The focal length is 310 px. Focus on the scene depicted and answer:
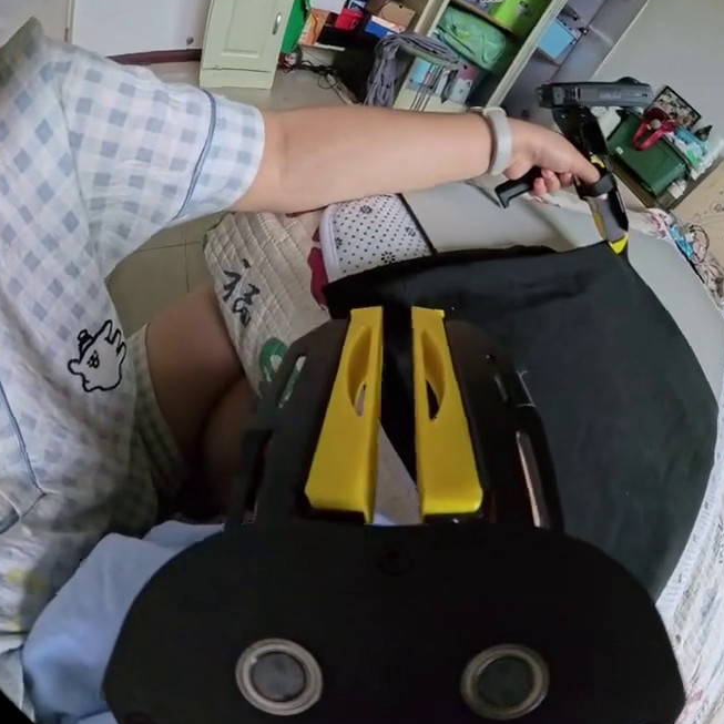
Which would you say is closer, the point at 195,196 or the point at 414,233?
the point at 195,196

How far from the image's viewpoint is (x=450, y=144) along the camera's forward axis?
211mm

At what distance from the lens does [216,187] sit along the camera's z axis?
18.3 centimetres

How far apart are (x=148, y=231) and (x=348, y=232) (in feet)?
0.491

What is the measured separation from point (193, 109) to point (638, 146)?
2299 millimetres

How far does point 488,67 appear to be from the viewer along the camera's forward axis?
143.0 centimetres

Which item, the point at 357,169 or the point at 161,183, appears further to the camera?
the point at 357,169

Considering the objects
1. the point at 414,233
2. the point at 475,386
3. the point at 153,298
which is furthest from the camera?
the point at 153,298

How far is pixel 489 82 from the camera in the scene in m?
1.571

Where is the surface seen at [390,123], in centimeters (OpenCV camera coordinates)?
(1.8, -18.6, 20.0)

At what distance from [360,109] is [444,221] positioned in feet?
0.411

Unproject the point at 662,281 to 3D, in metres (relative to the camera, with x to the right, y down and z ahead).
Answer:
(0.652, -0.154, 0.461)

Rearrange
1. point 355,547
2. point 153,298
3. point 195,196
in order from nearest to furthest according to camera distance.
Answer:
point 355,547, point 195,196, point 153,298

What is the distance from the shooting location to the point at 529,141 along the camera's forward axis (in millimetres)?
212

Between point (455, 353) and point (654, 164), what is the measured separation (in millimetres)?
2276

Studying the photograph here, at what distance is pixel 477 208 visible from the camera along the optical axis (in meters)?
0.292

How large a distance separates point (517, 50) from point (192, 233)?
2.391 meters

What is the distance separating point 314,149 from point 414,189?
9.8cm

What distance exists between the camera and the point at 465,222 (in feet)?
0.895

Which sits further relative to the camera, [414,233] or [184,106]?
[414,233]

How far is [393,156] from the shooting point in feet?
0.692

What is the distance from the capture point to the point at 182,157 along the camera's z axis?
0.501ft

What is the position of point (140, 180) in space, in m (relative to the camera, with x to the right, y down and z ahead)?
(-0.141, -0.104, 0.145)
